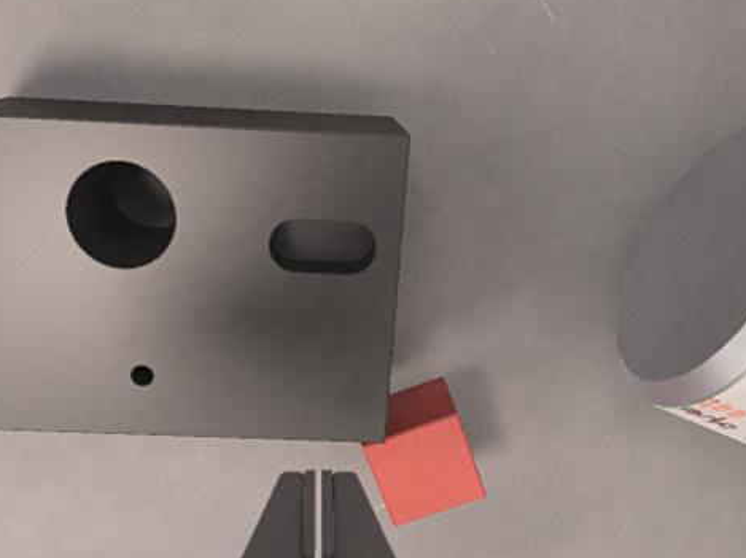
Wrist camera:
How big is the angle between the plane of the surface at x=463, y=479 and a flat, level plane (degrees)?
0
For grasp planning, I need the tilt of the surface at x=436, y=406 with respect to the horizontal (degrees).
90
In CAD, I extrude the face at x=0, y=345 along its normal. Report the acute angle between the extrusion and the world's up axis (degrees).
0
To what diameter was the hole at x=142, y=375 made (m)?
0.005
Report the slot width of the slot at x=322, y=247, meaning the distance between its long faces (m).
0.011
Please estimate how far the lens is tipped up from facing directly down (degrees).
16
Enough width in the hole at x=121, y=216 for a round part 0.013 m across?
Yes
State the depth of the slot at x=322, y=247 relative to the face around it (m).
0.010
